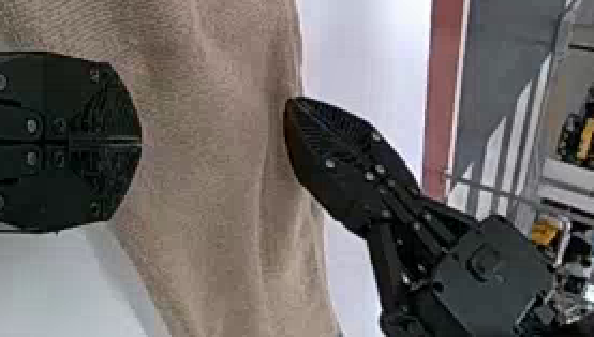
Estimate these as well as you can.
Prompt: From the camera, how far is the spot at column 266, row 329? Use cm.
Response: about 37.5cm

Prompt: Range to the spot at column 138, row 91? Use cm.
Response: about 22.9cm

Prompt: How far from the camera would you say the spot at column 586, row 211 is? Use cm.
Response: about 682.1cm

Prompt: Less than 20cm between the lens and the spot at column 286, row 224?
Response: no

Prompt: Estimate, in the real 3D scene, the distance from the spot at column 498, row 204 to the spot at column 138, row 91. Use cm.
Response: about 616.0cm

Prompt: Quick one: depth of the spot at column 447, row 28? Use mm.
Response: about 2795mm

